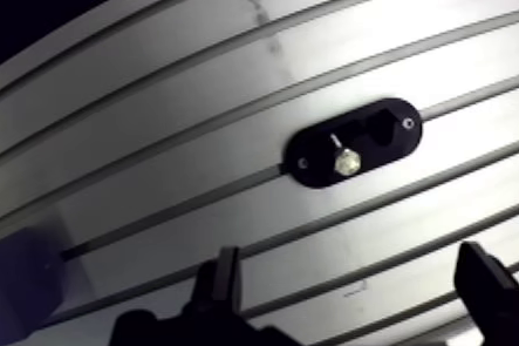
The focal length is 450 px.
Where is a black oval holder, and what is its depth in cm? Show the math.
Pixel: (311, 167)
Edge pixels: (281, 169), (422, 117)
Span in the image = sqrt((422 - 281)^2 + (169 - 117)^2) = 150 px
Physical span ≈ 11.0 cm
Depth = focal length * physical span / span in the image = 450 * 11.0 / 150 = 33.0 cm
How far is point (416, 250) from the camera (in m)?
0.349
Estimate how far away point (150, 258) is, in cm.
35.2
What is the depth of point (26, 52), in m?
0.316
